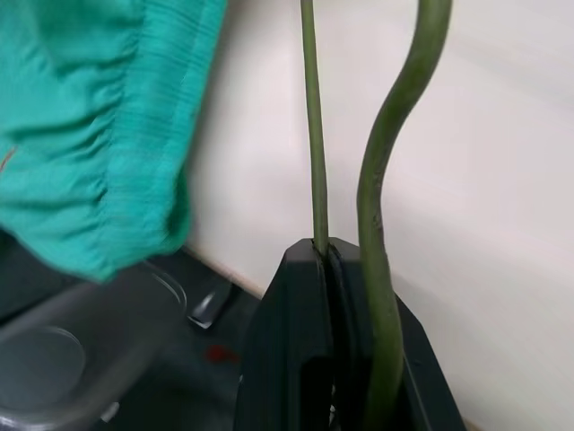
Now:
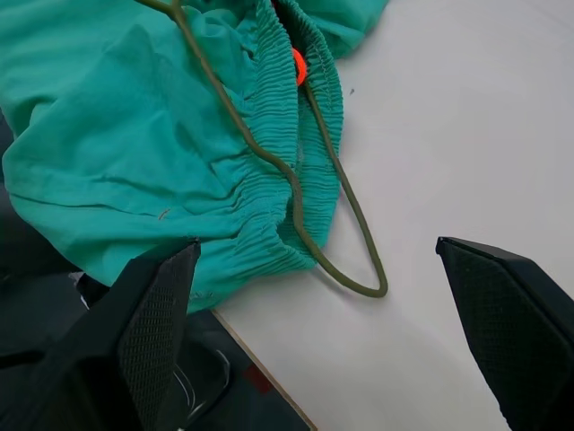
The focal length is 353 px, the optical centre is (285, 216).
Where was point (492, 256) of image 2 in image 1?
on the gripper
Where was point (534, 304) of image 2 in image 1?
on the gripper
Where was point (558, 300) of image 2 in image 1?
on the gripper
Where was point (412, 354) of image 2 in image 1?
[350, 155]
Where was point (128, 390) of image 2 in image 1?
on the gripper
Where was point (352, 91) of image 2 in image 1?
out of view
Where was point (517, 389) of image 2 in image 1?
on the gripper
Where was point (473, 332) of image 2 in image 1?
on the gripper
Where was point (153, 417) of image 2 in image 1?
on the gripper
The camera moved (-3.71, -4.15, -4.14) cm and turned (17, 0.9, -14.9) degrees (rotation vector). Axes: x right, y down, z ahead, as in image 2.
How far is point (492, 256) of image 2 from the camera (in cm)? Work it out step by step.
Same point in image 1: it moves with the camera, so can't triangulate
Estimated depth ≈ 7.9 cm
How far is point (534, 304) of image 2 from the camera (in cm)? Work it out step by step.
Same point in image 1: it moves with the camera, so can't triangulate
Estimated depth ≈ 6.5 cm
